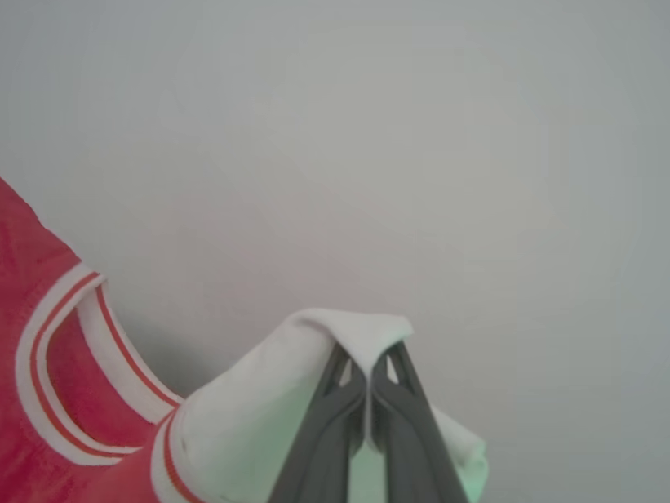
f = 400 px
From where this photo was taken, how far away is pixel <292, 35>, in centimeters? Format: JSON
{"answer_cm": 30.2}
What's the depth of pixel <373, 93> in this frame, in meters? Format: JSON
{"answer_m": 0.301}
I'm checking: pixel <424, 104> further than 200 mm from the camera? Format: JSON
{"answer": true}
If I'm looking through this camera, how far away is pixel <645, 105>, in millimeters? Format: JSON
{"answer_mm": 234}
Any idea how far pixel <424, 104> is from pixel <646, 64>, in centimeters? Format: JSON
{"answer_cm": 13.4}
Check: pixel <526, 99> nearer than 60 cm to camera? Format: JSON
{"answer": true}
